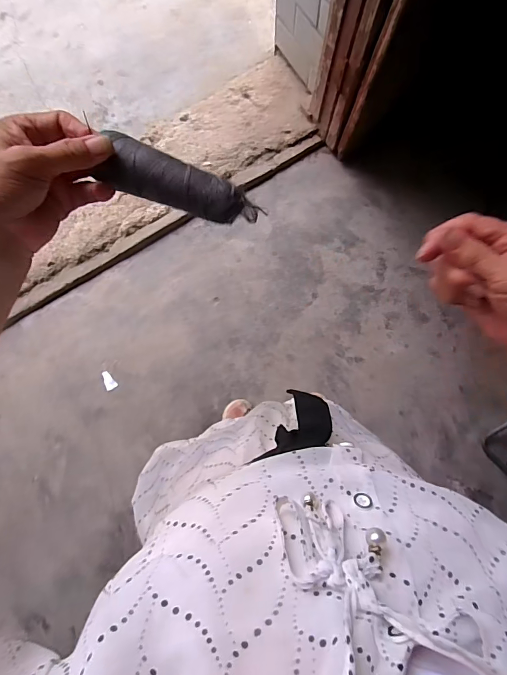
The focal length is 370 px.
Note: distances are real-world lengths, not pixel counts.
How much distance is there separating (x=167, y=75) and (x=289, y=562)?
5.298 ft

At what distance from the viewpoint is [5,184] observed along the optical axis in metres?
0.235

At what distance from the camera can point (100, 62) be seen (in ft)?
4.346

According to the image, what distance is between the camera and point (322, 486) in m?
0.267

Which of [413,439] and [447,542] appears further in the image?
[413,439]

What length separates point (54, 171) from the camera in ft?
0.829

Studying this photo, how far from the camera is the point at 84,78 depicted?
1.300 metres

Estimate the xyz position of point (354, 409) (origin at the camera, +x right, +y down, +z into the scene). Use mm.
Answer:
(325, 232, 1205)

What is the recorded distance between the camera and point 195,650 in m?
0.169

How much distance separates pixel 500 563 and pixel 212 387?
3.290 feet

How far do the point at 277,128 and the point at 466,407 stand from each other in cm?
112.5

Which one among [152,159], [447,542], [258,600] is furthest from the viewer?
[152,159]

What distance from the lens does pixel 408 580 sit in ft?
0.664

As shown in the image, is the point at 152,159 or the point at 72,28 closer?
the point at 152,159

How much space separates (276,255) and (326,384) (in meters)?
0.461

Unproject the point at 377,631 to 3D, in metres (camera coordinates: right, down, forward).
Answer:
(0.058, 0.139, 0.177)

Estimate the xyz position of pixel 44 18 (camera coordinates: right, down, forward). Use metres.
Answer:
(-0.785, -1.199, 1.408)

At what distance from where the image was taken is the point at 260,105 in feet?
4.140

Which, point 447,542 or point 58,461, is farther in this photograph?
point 58,461

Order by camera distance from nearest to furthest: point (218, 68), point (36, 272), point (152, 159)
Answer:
1. point (152, 159)
2. point (36, 272)
3. point (218, 68)

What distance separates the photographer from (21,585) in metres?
1.153

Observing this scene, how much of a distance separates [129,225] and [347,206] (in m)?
0.754

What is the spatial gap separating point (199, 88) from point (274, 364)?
1.040 meters
